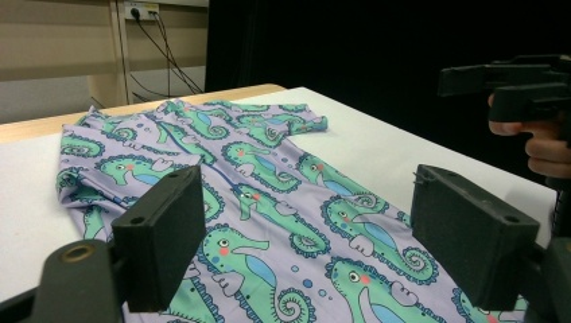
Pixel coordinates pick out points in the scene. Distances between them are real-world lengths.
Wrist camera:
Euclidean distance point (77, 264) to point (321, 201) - 1ft
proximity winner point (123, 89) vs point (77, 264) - point (77, 264)
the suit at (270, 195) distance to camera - 1ft
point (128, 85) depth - 5ft
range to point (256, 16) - 4ft
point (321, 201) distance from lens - 1ft
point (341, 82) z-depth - 4ft
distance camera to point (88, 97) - 7ft
